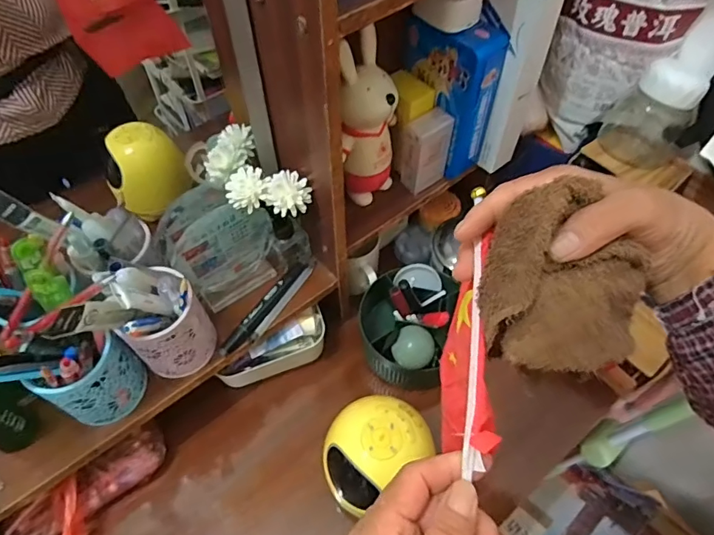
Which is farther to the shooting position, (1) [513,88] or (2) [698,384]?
(1) [513,88]

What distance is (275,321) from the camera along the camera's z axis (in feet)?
1.896

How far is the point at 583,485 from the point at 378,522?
3.214ft

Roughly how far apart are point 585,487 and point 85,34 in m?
1.194

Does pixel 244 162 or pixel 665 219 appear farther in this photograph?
pixel 244 162

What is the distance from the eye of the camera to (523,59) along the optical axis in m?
0.508

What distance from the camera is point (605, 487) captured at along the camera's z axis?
995 mm

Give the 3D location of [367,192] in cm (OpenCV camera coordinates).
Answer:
(1.3, -9.4, 60.4)

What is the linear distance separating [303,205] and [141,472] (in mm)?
370

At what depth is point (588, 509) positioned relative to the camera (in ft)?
3.190

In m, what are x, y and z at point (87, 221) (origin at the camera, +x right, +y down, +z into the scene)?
(-0.271, -0.046, 0.483)

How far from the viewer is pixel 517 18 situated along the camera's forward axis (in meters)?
0.480

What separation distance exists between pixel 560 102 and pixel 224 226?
45.0 centimetres

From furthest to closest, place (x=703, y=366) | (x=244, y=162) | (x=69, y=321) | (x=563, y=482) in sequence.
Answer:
1. (x=563, y=482)
2. (x=244, y=162)
3. (x=69, y=321)
4. (x=703, y=366)

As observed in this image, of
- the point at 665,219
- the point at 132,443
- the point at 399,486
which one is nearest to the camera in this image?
the point at 399,486

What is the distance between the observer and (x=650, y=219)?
0.822ft

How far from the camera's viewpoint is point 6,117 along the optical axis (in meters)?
0.702

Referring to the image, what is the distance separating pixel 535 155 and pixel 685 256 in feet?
1.275

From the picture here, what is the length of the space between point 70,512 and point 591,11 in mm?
785

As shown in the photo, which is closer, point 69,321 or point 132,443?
point 69,321

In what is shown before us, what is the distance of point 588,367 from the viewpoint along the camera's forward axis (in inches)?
9.61

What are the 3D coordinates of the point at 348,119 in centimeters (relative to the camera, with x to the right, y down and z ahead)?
(-0.9, -15.8, 51.3)

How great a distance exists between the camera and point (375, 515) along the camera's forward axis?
221 mm
